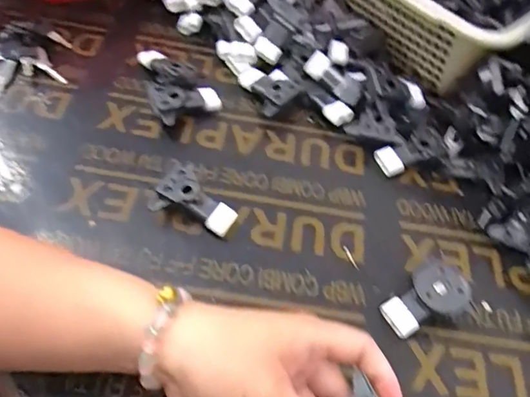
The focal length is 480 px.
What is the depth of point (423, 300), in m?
0.374
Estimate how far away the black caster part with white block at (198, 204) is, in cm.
41.1
